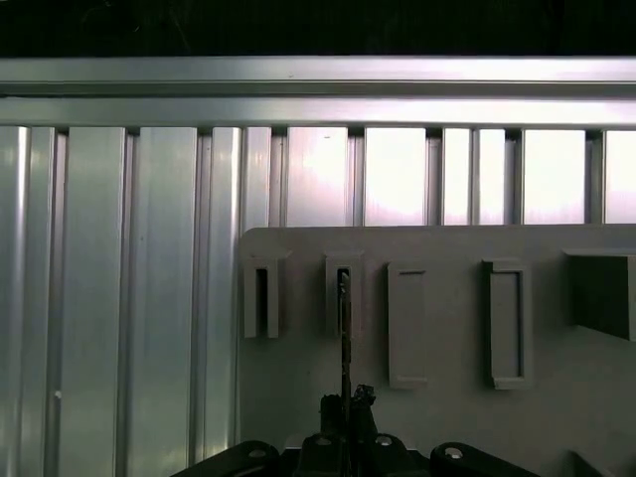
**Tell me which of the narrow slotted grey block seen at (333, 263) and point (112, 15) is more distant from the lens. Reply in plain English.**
point (112, 15)

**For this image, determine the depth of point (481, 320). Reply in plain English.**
About 19.2 cm.

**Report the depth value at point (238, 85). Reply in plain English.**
20.4 cm, roughly.

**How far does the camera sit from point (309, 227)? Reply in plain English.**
Close to 19.6 cm.

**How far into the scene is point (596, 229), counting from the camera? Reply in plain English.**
It's 19.2 cm away.

